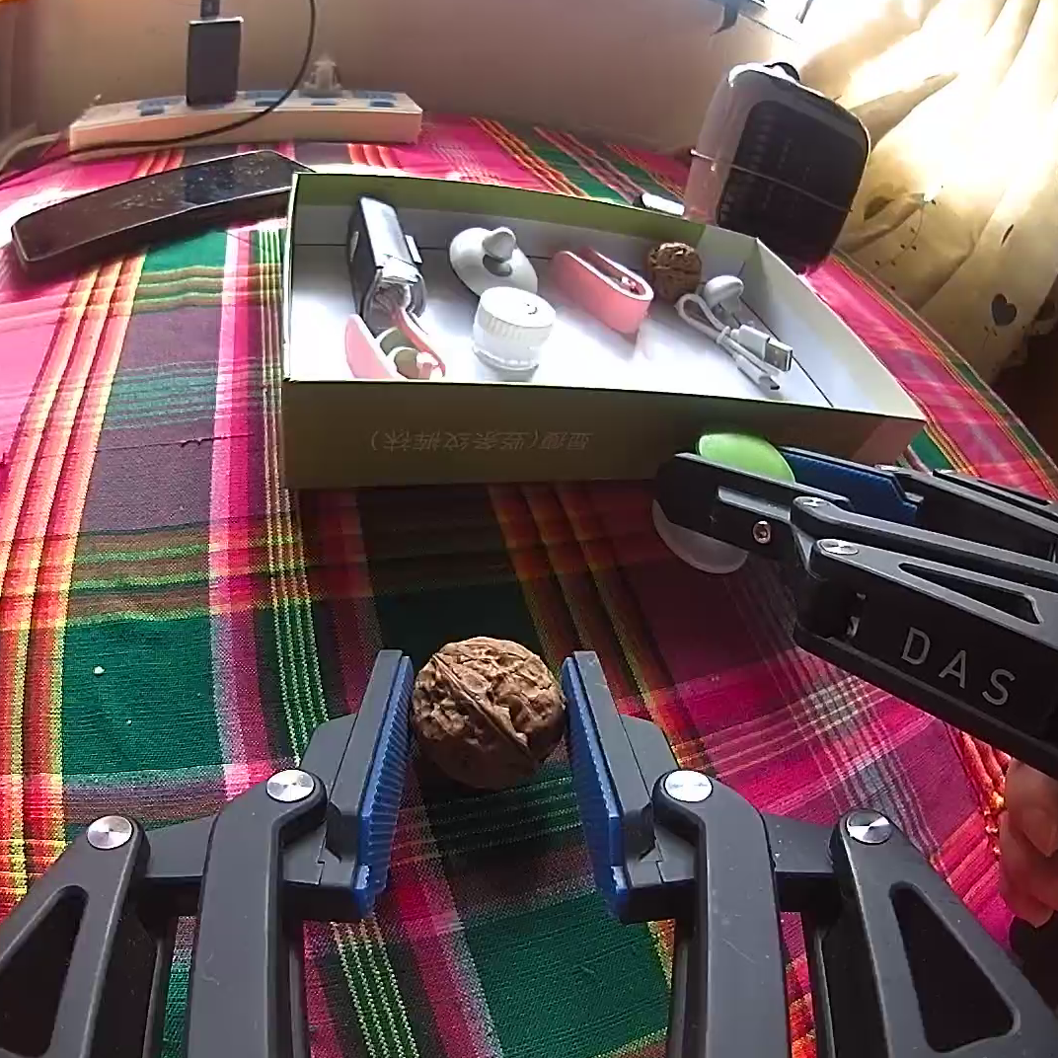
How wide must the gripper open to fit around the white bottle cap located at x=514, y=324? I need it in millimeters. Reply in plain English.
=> Close to 25 millimeters.
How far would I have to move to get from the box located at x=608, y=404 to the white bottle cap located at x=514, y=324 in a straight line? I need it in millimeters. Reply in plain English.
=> 58 millimeters or so.
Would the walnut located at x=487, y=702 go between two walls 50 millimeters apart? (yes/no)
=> Yes.
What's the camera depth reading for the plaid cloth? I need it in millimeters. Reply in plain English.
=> The plaid cloth sits about 118 millimeters away.
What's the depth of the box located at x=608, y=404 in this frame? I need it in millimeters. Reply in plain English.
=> Roughly 151 millimeters from the viewpoint.
